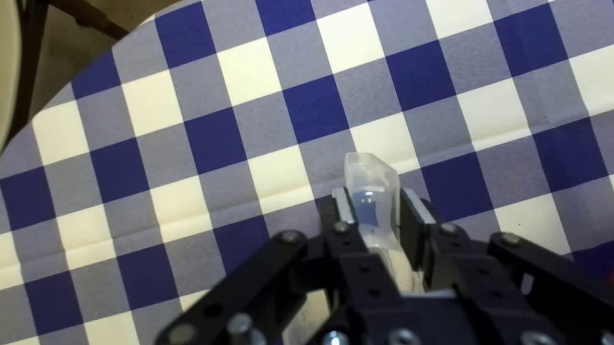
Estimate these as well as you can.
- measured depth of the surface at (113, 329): 0.285 meters
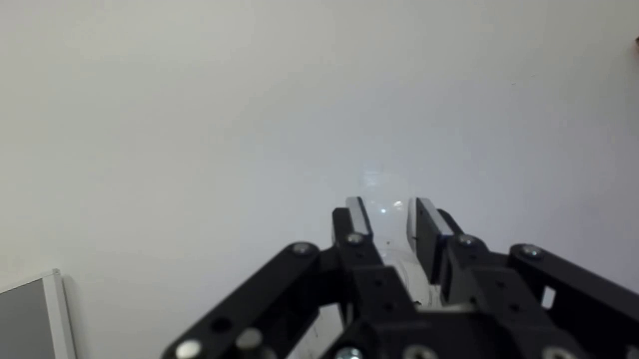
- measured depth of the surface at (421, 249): 0.157 meters
